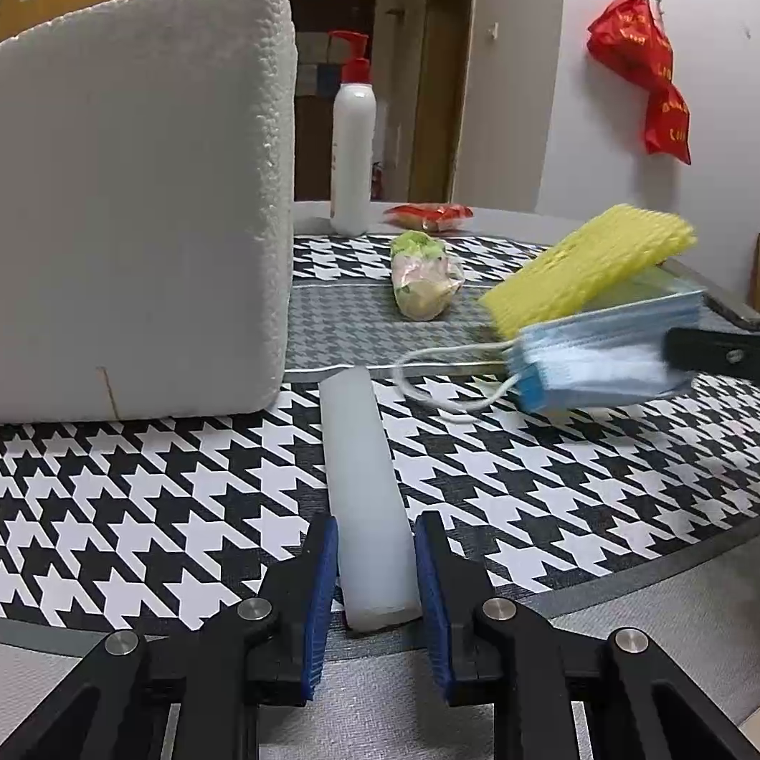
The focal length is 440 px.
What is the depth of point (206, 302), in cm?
14.0
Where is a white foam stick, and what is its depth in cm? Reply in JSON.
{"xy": [376, 538], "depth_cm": 12.1}
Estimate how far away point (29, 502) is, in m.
0.127
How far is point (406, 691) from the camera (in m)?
0.095
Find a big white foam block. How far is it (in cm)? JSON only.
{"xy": [92, 185], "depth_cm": 10.7}
